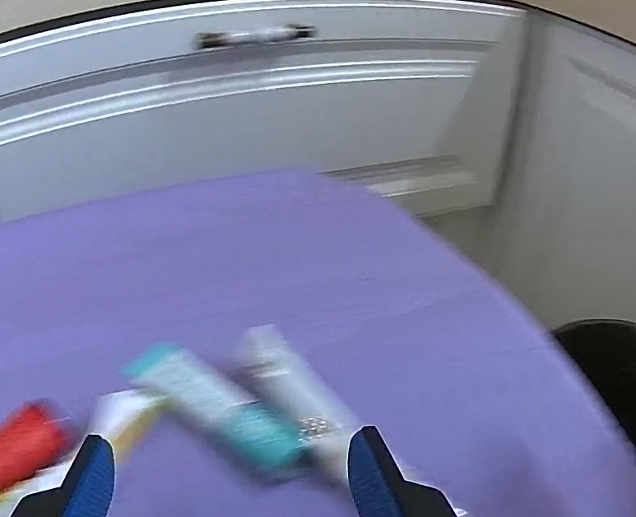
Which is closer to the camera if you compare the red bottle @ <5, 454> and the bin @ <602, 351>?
red bottle

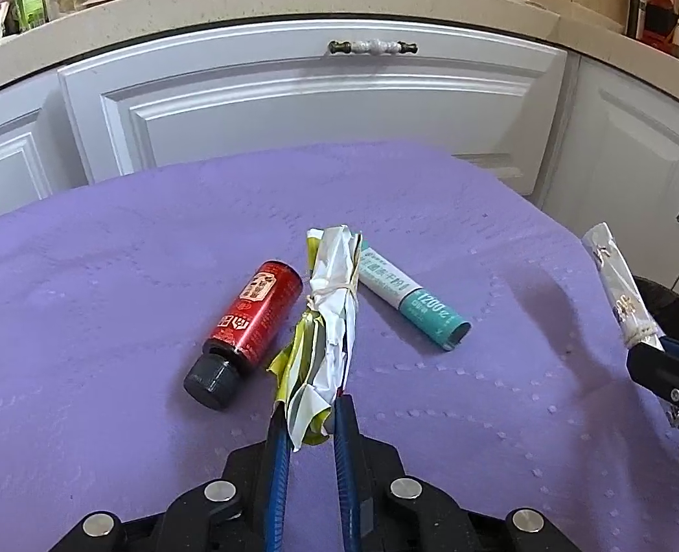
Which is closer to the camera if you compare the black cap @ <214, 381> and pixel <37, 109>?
black cap @ <214, 381>

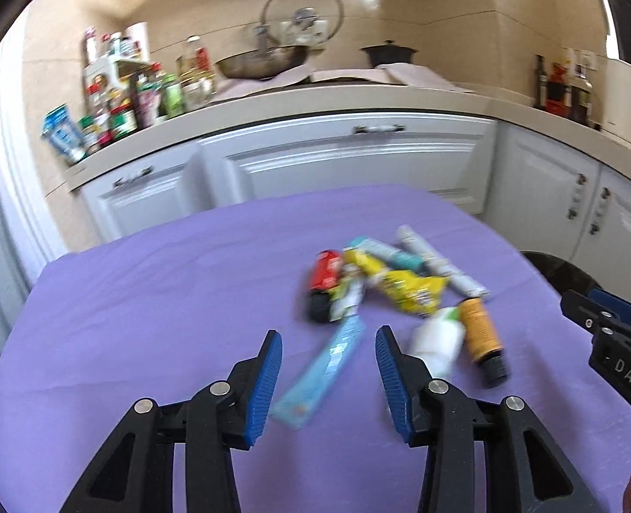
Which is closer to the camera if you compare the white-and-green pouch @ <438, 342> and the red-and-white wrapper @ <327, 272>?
white-and-green pouch

